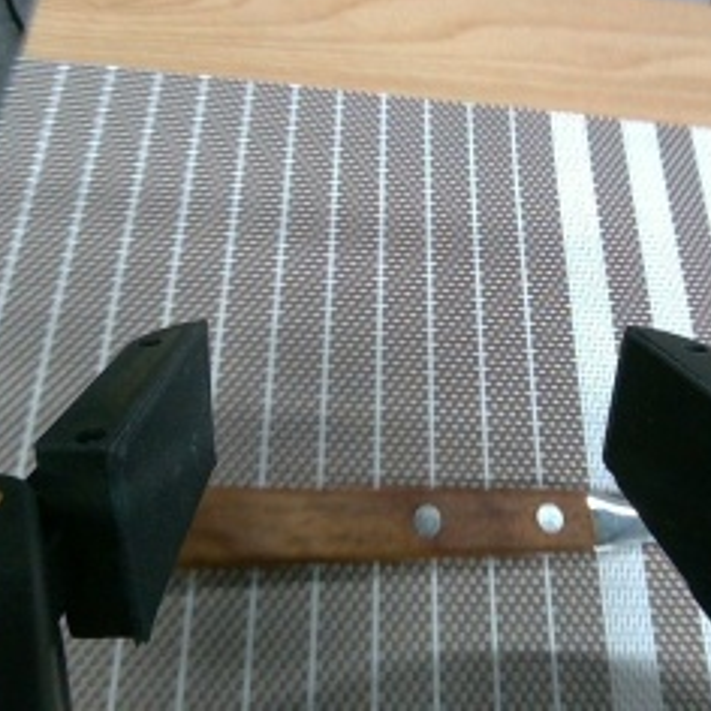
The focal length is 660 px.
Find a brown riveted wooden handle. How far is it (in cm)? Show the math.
Location: (275, 525)
Edge pixels: (388, 489), (388, 561)
Apparent span = 561 - 489 = 72 px
Actual span: about 1.4 cm
Depth = focal length * actual span / apparent span = 660 * 1.4 / 72 = 12.8 cm
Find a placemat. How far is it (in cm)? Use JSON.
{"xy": [420, 251], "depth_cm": 17.2}
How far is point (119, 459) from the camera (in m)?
0.069
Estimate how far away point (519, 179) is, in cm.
18.5
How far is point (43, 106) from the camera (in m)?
0.175
